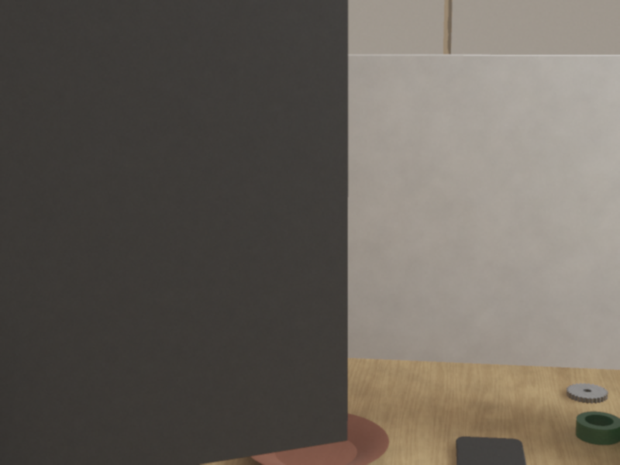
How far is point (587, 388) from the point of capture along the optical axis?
127.6cm

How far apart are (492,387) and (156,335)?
0.676 m

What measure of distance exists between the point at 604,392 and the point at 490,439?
0.698 feet

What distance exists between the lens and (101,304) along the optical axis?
714 mm

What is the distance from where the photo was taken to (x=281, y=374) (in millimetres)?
774

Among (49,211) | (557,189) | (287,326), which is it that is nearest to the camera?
(49,211)

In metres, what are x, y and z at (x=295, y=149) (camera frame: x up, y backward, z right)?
(0.061, -0.738, -0.010)

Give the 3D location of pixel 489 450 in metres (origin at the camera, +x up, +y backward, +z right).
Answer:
(-0.237, -1.105, 0.195)

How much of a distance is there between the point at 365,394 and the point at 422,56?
0.574 m

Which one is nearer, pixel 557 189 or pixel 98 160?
pixel 98 160

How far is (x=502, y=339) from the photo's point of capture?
5.468 ft

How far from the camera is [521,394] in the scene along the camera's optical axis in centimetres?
127.9

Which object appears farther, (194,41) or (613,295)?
(613,295)

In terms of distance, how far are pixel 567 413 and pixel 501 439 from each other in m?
0.130

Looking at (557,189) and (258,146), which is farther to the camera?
(557,189)

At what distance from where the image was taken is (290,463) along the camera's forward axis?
108.9 centimetres

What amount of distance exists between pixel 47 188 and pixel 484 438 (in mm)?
640

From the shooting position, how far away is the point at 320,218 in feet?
2.481

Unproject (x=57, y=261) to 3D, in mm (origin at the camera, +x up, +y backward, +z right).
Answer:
(-20, -697, -173)

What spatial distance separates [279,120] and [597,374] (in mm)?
780

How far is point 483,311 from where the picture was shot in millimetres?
1660

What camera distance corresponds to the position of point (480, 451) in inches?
43.43

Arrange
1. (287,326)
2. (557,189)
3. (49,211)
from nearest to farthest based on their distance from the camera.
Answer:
(49,211) → (287,326) → (557,189)
